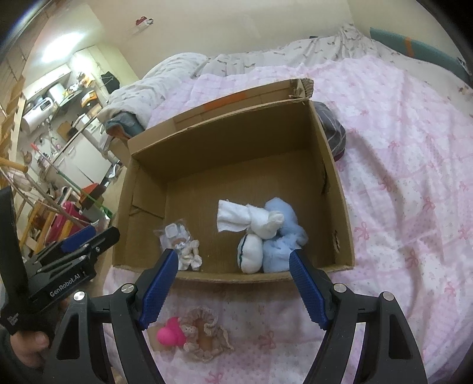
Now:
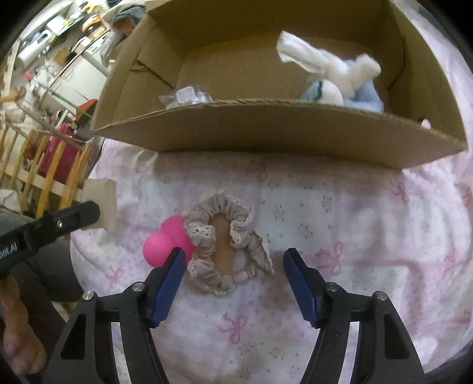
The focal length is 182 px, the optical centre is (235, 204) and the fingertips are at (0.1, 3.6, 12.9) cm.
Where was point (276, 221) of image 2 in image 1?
[233, 321]
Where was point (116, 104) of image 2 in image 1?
[125, 246]
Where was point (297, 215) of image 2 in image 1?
[244, 317]
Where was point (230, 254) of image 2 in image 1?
[208, 339]
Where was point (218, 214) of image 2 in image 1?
[198, 319]
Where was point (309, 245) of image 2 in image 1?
[253, 333]
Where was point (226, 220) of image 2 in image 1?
[203, 322]
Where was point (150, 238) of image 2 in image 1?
[160, 329]
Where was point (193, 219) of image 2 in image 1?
[183, 323]
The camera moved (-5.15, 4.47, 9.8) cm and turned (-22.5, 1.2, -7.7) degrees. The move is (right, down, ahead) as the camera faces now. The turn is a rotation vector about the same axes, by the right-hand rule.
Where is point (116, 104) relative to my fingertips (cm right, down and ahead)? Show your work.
In image 1: (125, 246)
Lens distortion: too large to triangulate
Depth ≈ 13.2 cm
Right of the camera ≈ -11.8 cm
Down from the camera ≈ -10.1 cm
From the fingertips = (right, down, depth) - fingertips = (-11.8, -10.1, 13.2) - (0.1, 3.6, 12.9) = (-11.9, -13.7, 0.3) cm
Between the fingers? no
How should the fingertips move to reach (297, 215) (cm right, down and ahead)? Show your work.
In image 1: (244, 317)
Lens distortion: noticeable, but triangulation still works here
With the camera's turn undone = (244, 317) rotated by (22.5, -1.2, 7.7) degrees = (230, 234)
Shift in x = 230 - 297 = -67 px
Pixels from centre = 230 - 235 = -5 px
Depth = (focal length * move right - pixels from centre * move ahead) / shift = (182 * (-5.15) - (-5) * 9.8) / (-67) = (-937.3 - (-49)) / (-67) = -888.3 / (-67) = 13.3 cm
Right of the camera ≈ 4.8 cm
Down from the camera ≈ 0.8 cm
From the fingertips = (right, down, depth) - fingertips = (4.8, 0.8, 13.3) - (0.1, 3.6, 12.9) = (4.7, -2.8, 0.4) cm
Between the fingers? no
